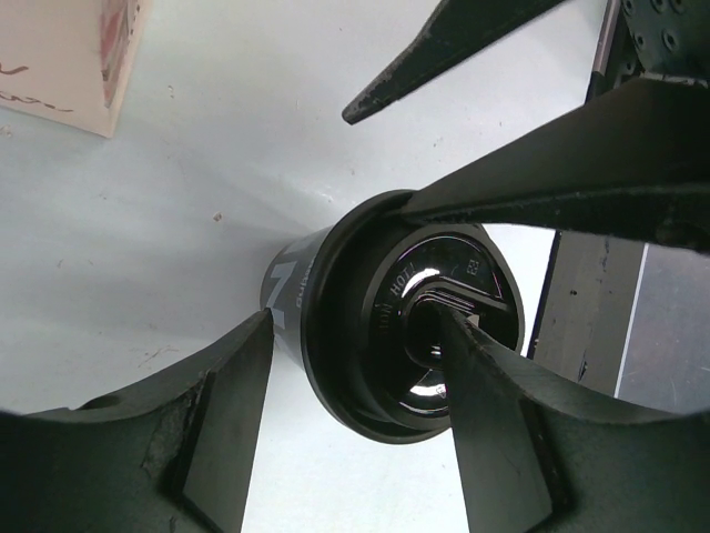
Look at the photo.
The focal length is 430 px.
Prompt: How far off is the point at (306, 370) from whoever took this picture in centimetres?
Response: 13.8 cm

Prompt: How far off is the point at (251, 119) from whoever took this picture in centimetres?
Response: 21.5 cm

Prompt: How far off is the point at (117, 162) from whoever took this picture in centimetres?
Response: 18.6 cm

